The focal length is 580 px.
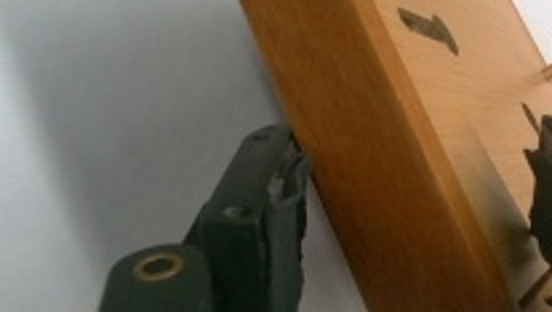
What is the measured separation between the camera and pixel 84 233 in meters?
0.15

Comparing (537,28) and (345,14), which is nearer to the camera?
(345,14)

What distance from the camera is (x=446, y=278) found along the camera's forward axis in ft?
0.27

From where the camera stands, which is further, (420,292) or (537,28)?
(537,28)

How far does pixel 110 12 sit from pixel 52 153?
4.7 cm

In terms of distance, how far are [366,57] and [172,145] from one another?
0.287ft

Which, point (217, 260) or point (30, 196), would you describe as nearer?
point (217, 260)

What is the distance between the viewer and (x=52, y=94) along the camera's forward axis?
156mm

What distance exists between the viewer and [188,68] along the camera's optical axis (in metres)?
0.18

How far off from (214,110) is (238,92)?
0.01 m

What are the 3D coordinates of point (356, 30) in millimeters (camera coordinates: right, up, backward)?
(13, 20, -89)

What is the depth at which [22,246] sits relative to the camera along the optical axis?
5.50 inches

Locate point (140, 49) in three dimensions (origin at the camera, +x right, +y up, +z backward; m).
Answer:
(-0.038, 0.031, -0.172)

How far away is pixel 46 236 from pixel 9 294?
14 millimetres

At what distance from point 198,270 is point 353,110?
0.113 ft

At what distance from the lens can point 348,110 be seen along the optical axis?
0.09 meters

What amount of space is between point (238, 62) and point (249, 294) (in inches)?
4.76

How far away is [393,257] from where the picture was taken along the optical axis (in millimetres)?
87

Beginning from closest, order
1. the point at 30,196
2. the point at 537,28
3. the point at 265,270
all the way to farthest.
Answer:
the point at 265,270, the point at 30,196, the point at 537,28

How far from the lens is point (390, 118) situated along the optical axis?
87 mm

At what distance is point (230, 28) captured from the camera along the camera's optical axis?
0.19m

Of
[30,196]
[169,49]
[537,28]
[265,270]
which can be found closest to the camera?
[265,270]

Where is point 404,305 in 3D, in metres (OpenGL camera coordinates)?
(0.020, -0.023, -0.087)
